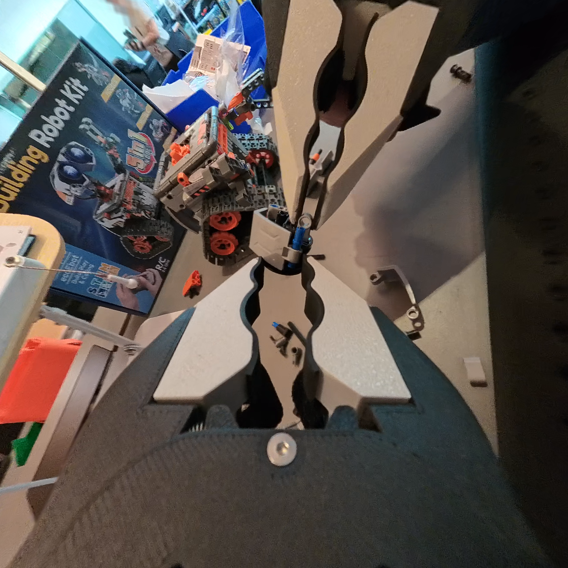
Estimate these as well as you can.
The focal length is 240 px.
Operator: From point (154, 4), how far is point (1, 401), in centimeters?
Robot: 656.2 cm or so.
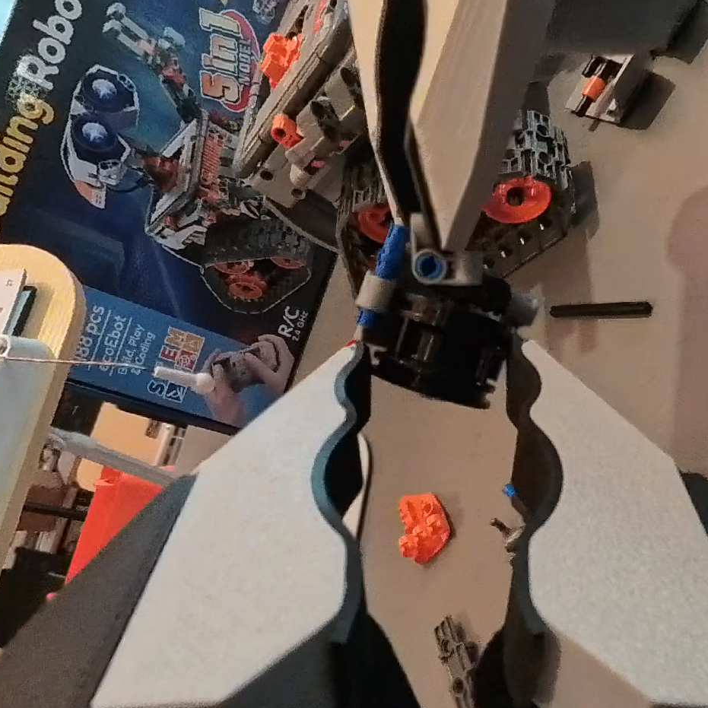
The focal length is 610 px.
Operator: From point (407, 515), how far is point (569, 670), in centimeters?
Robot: 21.9 cm or so.
